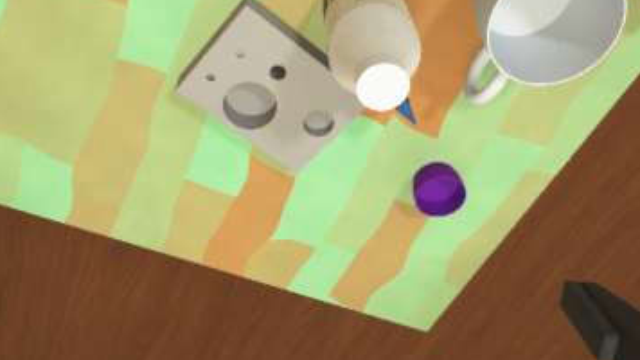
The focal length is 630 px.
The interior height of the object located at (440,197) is 0.7 inches.
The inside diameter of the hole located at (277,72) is 0.5 inches.
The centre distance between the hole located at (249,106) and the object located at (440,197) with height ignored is 7.3 inches.
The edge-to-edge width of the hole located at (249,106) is 1.7 inches.
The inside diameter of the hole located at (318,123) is 1.0 inches.
